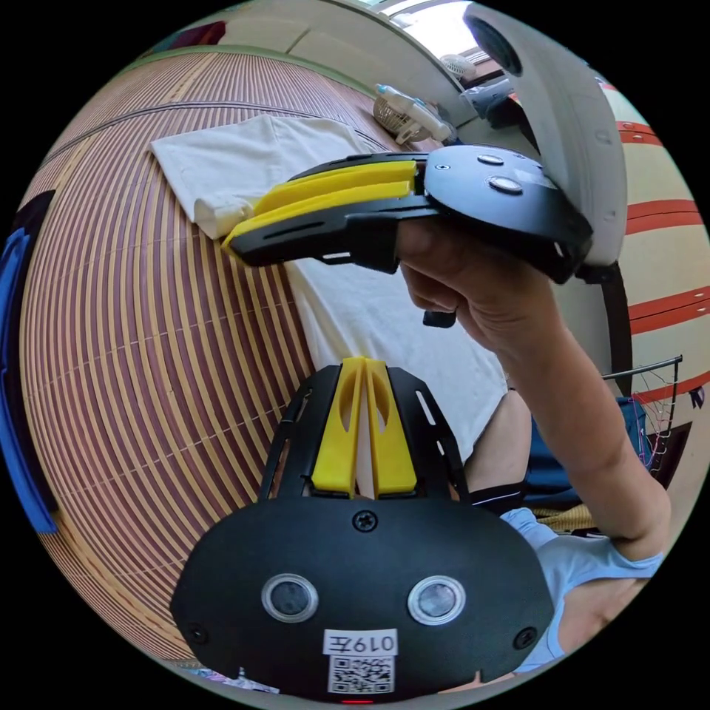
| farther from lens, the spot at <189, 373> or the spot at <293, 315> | spot at <293, 315> |
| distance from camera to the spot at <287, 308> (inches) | 6.8 |
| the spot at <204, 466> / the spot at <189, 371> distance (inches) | 2.7 |
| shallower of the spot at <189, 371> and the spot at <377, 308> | spot at <189, 371> |
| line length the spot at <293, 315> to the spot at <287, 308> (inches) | 0.3 |
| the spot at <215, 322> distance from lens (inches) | 5.3 |
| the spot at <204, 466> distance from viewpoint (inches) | 4.5 |
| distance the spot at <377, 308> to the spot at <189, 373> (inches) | 7.7 |
